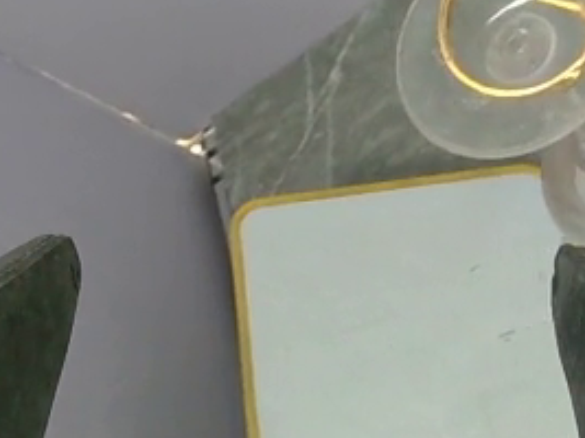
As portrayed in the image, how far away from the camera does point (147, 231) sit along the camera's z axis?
28.04 inches

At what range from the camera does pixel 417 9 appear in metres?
0.245

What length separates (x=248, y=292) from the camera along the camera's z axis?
0.528m

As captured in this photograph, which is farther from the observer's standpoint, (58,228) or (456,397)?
(58,228)

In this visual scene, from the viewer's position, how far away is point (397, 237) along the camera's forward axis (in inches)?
21.27

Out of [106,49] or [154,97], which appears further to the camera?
[154,97]

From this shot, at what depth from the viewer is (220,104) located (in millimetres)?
797

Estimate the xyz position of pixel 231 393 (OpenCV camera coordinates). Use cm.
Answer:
(-4.8, 13.7, 69.4)

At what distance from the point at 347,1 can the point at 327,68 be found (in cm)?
6.0

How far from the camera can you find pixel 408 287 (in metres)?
0.525

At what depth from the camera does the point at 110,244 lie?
663 millimetres

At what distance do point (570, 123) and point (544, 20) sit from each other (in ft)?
0.100

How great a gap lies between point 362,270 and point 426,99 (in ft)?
0.994

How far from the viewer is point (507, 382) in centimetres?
49.6

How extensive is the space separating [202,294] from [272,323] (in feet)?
0.718

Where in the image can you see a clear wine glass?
[520,42]

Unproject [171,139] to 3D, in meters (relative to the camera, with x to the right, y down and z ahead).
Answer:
(-0.114, -0.076, 0.814)

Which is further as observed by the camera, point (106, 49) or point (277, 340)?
point (106, 49)
